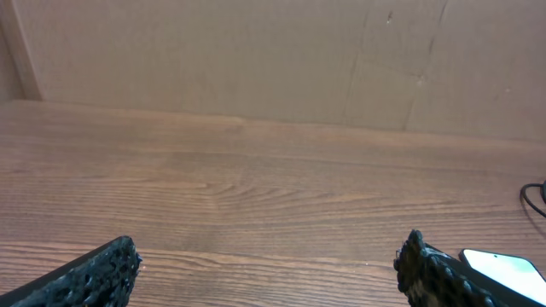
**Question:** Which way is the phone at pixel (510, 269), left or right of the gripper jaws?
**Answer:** right

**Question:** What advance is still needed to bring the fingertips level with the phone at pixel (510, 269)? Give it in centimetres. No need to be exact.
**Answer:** 14 centimetres

